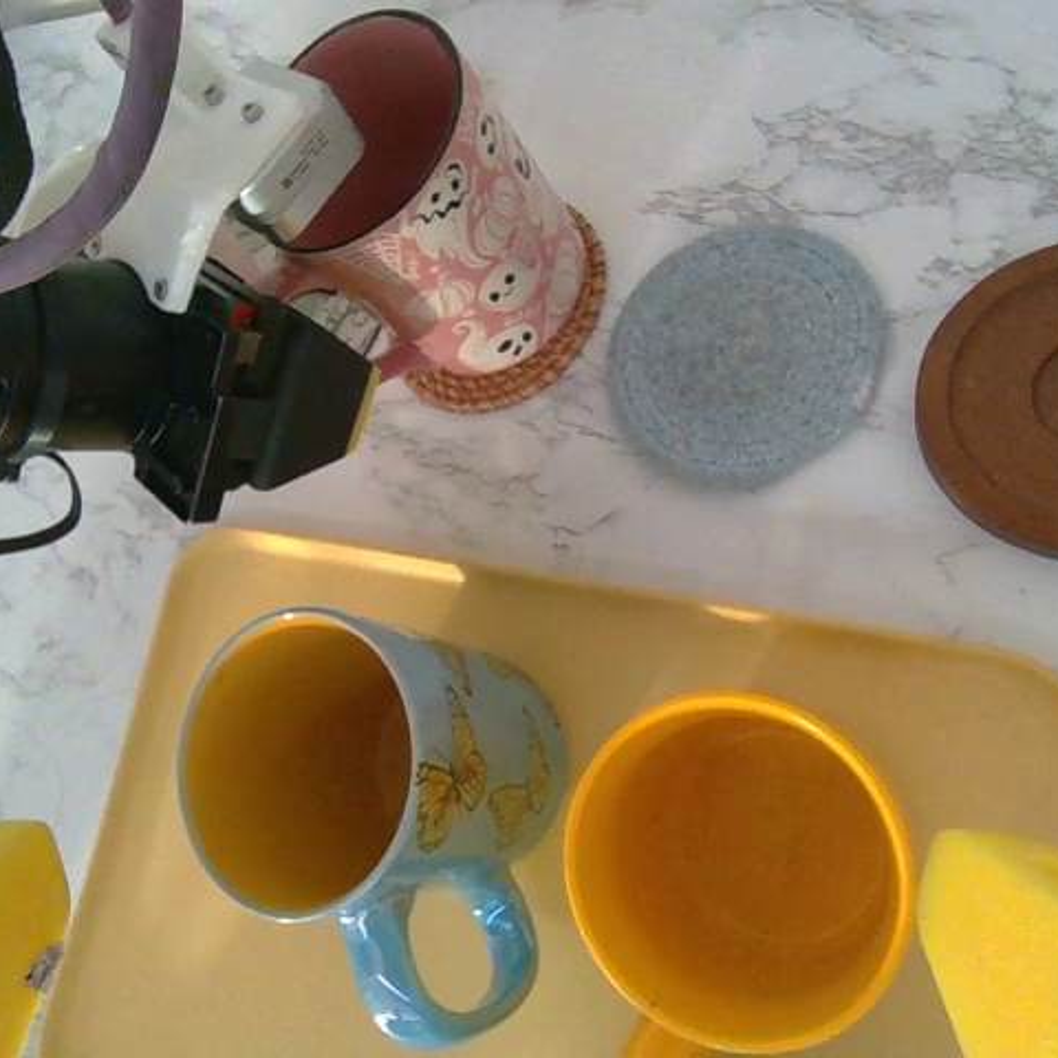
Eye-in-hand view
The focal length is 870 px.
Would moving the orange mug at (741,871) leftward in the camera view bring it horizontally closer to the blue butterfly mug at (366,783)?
Yes.
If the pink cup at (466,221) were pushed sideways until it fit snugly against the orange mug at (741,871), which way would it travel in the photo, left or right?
Right.
